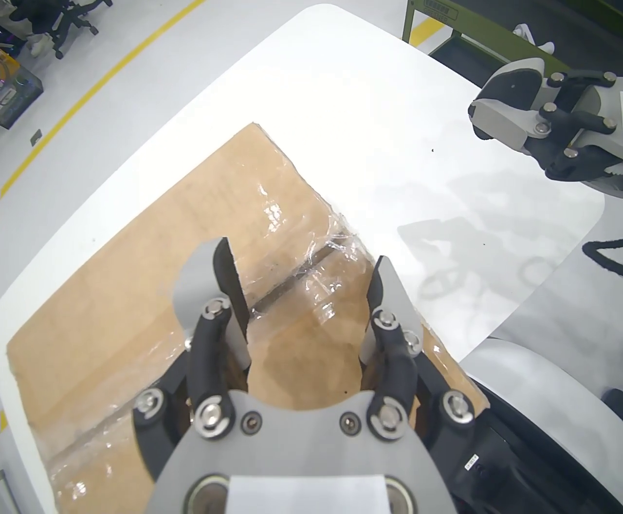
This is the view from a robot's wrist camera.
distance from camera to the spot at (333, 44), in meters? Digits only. 0.389
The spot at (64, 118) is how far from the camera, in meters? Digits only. 1.512
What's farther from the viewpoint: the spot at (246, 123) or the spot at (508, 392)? spot at (508, 392)
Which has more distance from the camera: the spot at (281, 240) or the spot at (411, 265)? spot at (411, 265)
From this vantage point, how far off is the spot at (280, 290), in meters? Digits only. 0.142
